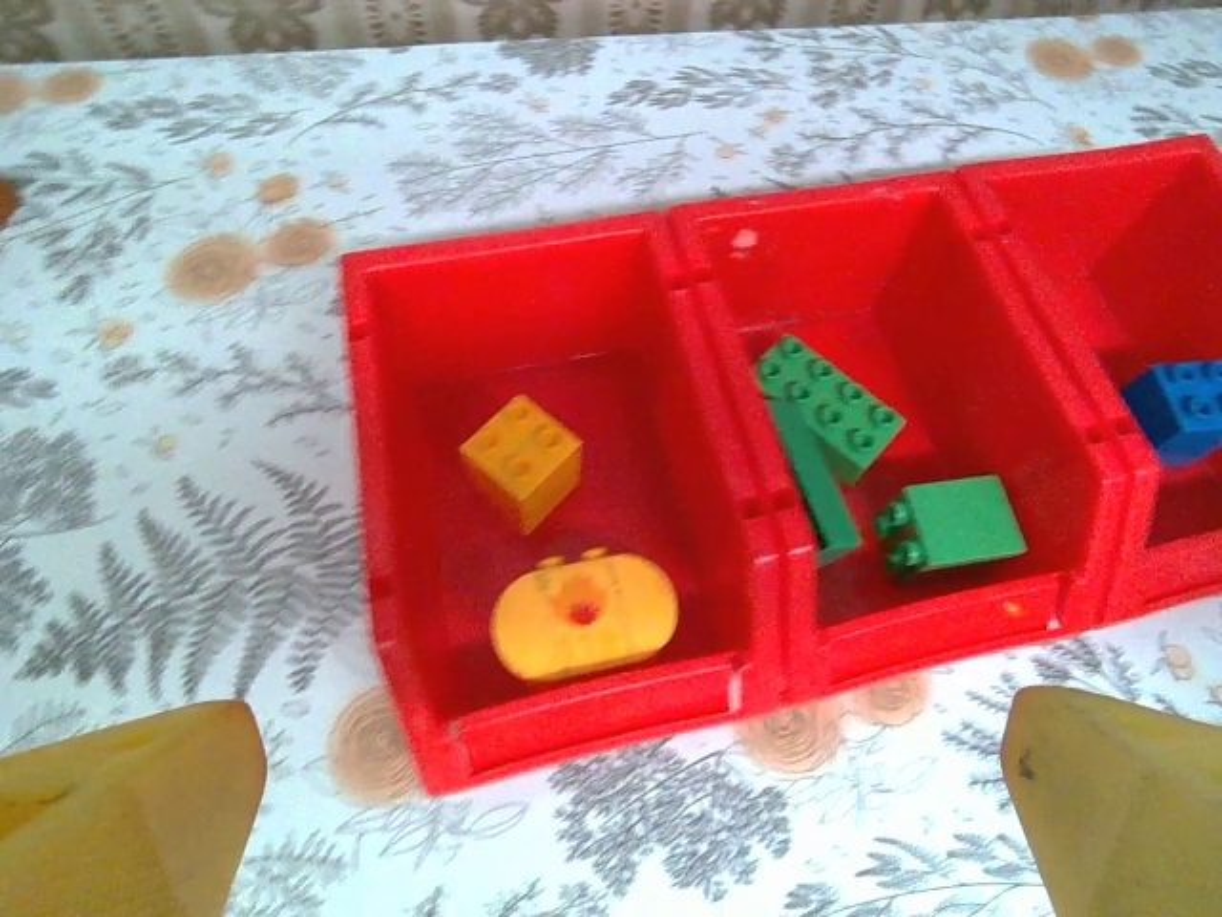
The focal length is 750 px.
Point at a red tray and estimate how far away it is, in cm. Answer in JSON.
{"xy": [573, 736], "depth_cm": 23.9}
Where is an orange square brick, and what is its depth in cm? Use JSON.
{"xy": [520, 459], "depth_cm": 26.9}
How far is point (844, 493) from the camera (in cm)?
31.5
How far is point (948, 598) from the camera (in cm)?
25.5
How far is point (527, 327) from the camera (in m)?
0.31
